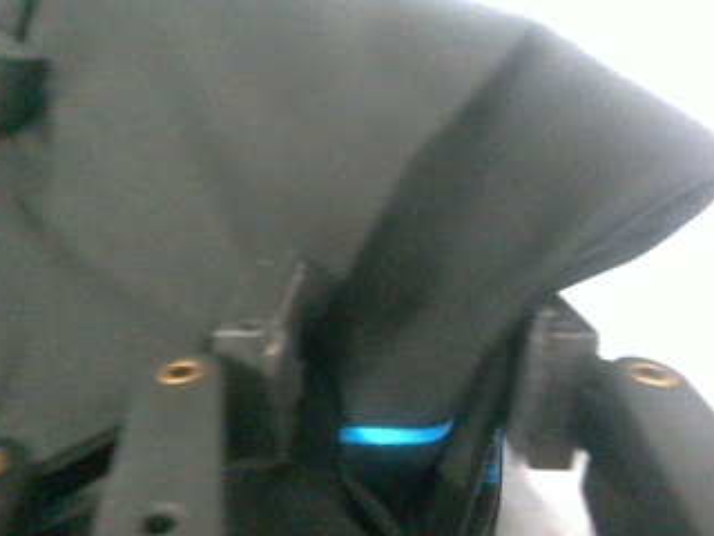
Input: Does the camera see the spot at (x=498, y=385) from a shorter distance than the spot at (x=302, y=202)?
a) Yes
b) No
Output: a)
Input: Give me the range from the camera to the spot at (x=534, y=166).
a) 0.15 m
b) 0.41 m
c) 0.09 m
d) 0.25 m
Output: c)
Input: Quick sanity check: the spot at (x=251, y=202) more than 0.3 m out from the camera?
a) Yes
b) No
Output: b)
